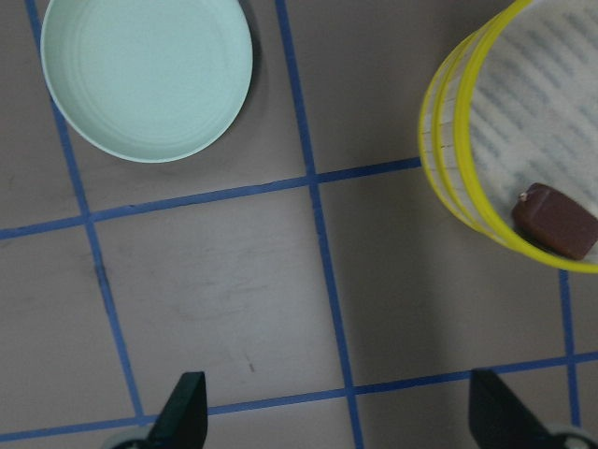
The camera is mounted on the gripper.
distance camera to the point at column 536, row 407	47.0 cm
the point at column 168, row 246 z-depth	45.6 cm
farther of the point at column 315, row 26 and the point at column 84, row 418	The point at column 84, row 418
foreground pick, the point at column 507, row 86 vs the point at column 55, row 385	The point at column 507, row 86
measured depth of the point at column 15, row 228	45.8 cm
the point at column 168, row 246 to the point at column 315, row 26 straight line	26.7 cm
